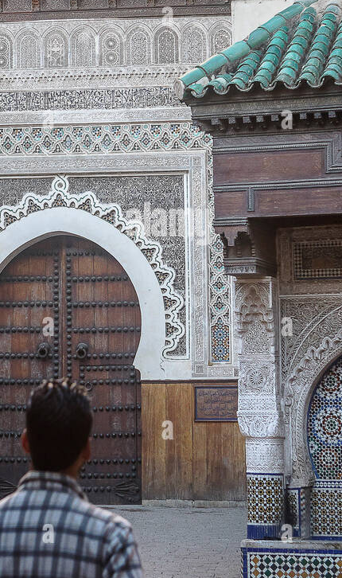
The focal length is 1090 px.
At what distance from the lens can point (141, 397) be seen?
374 inches

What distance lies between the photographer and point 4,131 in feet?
32.5

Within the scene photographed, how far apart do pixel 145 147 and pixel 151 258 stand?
1.00m

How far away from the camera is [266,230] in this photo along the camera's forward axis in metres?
5.40

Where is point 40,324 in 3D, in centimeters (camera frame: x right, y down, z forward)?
(-118, 32, 978)

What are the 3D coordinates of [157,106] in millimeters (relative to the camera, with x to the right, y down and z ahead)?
(-126, -1648, 9773)

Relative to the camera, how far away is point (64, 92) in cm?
987

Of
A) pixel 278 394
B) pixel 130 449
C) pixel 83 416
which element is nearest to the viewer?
pixel 83 416

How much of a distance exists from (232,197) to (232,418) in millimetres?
4592

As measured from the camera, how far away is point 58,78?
9897 millimetres

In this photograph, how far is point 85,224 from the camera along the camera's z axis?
9.70 metres

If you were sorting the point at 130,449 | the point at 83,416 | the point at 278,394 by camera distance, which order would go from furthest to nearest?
1. the point at 130,449
2. the point at 278,394
3. the point at 83,416

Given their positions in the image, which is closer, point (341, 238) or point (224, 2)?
point (341, 238)

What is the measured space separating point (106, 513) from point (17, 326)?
8.04 m

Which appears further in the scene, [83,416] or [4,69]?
[4,69]

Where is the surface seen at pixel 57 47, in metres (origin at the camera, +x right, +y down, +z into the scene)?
(-1.04, -2.22, 9.96)

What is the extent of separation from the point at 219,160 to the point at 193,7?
513cm

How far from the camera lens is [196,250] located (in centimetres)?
956

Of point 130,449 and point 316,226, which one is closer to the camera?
point 316,226

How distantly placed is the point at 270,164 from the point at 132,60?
514 cm

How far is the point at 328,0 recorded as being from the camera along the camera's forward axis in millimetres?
5718

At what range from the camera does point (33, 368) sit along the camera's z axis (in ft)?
32.0

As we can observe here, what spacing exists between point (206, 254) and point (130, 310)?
850 millimetres
